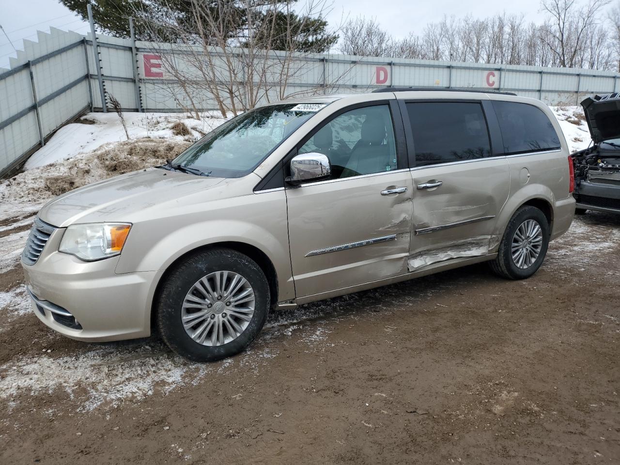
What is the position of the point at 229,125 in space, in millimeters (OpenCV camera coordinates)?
(-740, -979, 4441)

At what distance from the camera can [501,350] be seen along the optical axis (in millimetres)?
3527

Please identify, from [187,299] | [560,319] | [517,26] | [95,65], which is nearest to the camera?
[187,299]

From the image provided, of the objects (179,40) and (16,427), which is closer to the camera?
(16,427)

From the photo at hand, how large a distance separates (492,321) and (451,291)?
2.52ft

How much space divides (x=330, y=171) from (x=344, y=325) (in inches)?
49.7

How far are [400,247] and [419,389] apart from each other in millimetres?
1314

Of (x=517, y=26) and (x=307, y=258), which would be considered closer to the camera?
(x=307, y=258)

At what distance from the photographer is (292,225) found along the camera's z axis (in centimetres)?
348

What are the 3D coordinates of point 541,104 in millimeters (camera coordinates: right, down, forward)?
(2441, -1344, 5102)

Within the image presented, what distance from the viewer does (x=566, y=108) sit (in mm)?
22734

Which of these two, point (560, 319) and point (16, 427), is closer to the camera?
point (16, 427)

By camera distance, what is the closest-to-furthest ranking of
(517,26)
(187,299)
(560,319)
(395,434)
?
(395,434), (187,299), (560,319), (517,26)

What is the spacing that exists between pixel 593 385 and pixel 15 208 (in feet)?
30.5

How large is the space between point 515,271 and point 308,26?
7918mm

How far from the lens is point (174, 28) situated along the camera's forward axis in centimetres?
969

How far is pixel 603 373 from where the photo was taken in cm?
321

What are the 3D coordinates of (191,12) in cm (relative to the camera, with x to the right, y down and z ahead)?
(-254, -472, 1040)

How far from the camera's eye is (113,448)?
2.52 m

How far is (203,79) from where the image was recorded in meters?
11.0

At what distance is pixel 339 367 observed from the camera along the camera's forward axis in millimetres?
3289

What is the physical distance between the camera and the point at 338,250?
3.71 meters

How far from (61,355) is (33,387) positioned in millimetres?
421
